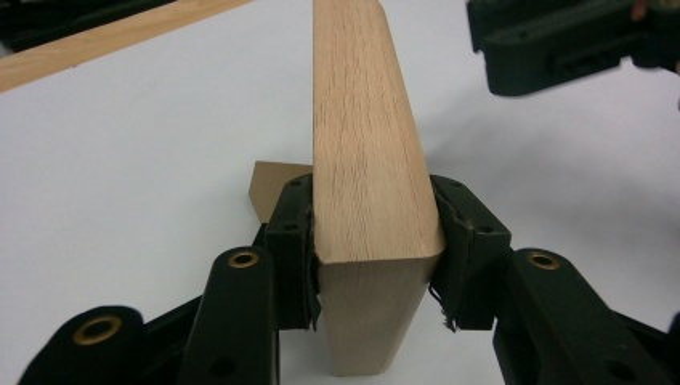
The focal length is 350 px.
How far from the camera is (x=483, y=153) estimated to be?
26.3cm

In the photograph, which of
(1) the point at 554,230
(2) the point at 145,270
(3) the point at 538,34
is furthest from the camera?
(1) the point at 554,230

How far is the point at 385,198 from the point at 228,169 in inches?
7.35

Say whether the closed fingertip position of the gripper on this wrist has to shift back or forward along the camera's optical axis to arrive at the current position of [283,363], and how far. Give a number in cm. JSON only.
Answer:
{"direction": "forward", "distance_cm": 5.6}

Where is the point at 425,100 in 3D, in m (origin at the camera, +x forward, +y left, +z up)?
(0.299, -0.074, 0.080)

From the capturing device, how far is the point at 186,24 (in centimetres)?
39.0

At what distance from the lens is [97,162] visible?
0.238 m

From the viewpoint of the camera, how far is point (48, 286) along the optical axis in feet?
0.607

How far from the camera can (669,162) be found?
0.266m

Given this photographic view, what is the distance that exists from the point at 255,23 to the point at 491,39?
0.313 metres

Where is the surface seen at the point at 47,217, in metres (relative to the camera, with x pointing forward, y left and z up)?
(0.210, 0.178, -0.015)

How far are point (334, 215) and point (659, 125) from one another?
13.99 inches

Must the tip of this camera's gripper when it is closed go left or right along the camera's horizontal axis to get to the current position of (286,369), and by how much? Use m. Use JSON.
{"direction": "left", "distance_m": 0.036}

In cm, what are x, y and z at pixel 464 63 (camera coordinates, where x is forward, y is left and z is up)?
(33.7, -12.0, 12.6)

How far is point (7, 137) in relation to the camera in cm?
24.8

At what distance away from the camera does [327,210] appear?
0.245 feet

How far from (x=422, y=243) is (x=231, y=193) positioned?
18.0 cm

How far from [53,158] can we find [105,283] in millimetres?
114

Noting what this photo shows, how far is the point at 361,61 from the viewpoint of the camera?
0.105m

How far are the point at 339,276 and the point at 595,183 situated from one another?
25.7cm

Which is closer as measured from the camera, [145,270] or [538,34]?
[538,34]

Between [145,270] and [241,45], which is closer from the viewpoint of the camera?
[145,270]

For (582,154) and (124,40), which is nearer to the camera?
(582,154)

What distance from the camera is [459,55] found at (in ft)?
1.134

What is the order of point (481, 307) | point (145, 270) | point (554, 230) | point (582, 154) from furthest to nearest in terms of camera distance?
point (582, 154), point (554, 230), point (145, 270), point (481, 307)

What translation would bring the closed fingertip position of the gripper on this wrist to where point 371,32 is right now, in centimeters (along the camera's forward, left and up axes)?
(0.6, -0.1, 5.6)

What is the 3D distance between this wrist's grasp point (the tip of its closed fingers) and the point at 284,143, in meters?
0.160
